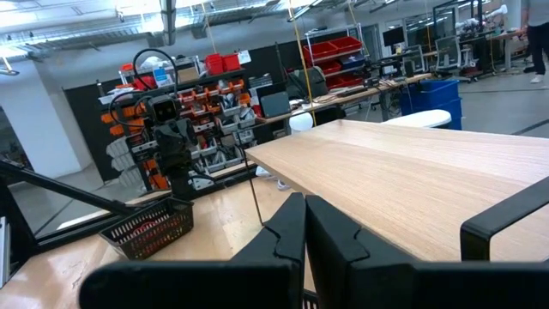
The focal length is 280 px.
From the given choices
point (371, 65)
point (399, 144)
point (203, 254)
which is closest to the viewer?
point (399, 144)

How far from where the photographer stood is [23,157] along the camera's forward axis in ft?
12.310

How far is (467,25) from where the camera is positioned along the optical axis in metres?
4.436

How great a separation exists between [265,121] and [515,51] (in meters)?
4.612

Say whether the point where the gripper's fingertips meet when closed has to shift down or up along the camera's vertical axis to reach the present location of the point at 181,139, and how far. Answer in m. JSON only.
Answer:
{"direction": "up", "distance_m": 0.051}

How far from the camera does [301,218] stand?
0.079 m

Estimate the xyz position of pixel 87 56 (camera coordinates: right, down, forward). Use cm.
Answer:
(-262.9, -139.0, 383.1)

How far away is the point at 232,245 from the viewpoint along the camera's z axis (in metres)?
0.475

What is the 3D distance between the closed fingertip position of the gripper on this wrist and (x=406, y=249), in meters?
0.082

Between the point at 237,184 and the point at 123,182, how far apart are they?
2.322 m

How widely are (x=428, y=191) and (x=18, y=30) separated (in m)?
4.682

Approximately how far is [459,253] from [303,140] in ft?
1.022

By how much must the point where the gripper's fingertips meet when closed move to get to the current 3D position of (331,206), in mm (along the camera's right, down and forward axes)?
(7, -3, -21)

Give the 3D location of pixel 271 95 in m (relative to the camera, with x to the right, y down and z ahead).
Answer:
(-0.037, -0.481, 2.212)

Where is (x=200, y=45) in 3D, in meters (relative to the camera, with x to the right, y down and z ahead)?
(-1.116, -1.621, 4.075)

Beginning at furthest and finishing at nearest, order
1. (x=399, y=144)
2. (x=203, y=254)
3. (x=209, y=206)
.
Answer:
(x=209, y=206) → (x=203, y=254) → (x=399, y=144)

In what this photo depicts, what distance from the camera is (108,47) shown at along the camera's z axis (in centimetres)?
388.7

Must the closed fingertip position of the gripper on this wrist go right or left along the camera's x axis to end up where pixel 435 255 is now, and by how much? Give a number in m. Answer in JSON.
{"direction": "right", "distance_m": 0.071}

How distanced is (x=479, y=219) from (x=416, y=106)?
2892 millimetres

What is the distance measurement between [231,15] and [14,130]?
10.987 feet

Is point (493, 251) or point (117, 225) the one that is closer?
point (493, 251)

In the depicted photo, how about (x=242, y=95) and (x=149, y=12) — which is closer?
(x=242, y=95)

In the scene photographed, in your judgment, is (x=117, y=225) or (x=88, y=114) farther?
(x=88, y=114)

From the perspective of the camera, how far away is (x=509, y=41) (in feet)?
14.173

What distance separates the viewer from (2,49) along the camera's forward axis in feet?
11.528

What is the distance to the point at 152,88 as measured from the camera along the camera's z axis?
2.108 meters

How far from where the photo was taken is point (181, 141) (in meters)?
0.539
